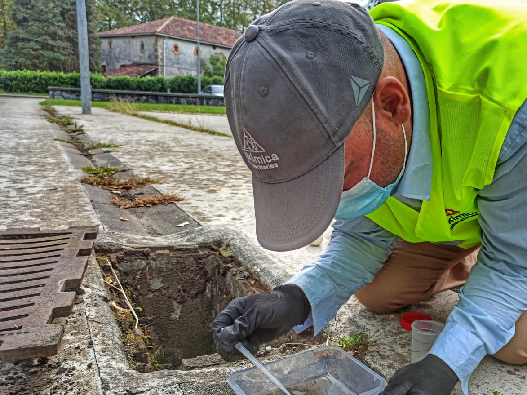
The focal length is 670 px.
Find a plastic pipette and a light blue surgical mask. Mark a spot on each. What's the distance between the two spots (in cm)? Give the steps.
Plastic pipette: at (264, 371), depth ≈ 86.7 cm
Light blue surgical mask: at (366, 186), depth ≈ 81.0 cm
Offset across the image ≈ 26.7 cm
Depth offset = 86.7 - 81.0 = 5.7 cm
Distance = √(offset across the image² + depth offset²) = √(26.7² + 5.7²) = 27.3 cm
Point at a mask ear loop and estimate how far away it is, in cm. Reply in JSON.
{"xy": [375, 141], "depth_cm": 77.9}
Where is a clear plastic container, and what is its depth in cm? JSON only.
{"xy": [313, 392], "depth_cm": 93.5}
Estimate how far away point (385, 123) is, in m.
0.78
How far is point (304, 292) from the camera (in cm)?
98.2
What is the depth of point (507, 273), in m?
0.86
